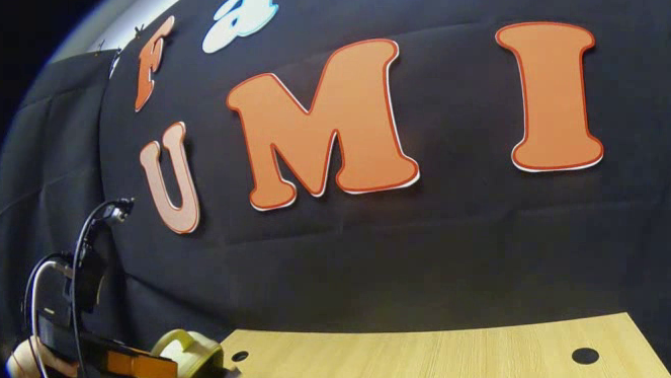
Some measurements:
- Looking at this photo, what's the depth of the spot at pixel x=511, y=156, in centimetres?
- roughly 45.4 centimetres
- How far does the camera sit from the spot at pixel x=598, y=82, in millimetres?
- roughly 368 millimetres
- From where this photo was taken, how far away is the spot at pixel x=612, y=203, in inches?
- roughly 15.3 inches
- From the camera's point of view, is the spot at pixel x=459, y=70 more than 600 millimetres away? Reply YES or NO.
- NO
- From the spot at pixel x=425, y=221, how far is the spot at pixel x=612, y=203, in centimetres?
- roughly 32.9 centimetres
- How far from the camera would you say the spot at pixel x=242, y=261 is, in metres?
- roughly 0.728 metres
